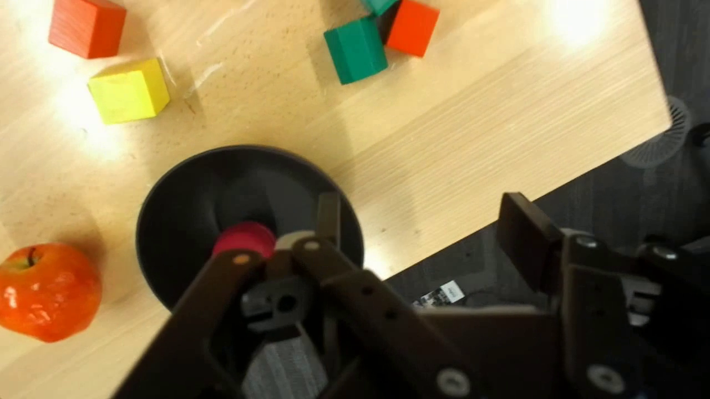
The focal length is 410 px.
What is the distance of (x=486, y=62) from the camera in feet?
1.082

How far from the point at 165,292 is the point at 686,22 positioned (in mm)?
1441

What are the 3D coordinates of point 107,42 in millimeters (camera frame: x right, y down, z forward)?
(-184, -118, 301)

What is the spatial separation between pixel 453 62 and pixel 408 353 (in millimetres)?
301

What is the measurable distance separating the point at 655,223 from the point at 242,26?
1420mm

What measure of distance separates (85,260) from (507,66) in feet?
1.301

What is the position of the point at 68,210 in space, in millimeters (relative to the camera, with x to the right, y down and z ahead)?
(-262, 8, 371)

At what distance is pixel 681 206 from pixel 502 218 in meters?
1.442

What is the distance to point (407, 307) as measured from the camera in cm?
8.8

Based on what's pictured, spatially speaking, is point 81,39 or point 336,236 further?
point 81,39

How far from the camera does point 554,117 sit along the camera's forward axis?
1.133 ft

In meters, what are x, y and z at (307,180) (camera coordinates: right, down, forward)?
(-0.041, -0.018, 0.339)

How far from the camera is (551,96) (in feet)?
1.114

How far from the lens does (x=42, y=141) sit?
349 mm

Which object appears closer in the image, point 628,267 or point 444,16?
point 628,267

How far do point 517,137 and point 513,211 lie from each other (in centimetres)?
21.8

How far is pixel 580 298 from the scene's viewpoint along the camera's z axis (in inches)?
3.59

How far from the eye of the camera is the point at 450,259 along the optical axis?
4.223ft

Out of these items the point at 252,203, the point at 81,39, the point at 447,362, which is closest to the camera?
the point at 447,362

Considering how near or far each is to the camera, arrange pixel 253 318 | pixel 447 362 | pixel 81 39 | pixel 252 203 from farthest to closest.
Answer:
pixel 252 203
pixel 81 39
pixel 253 318
pixel 447 362

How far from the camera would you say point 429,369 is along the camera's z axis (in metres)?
0.069

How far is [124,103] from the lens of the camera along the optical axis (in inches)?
11.64
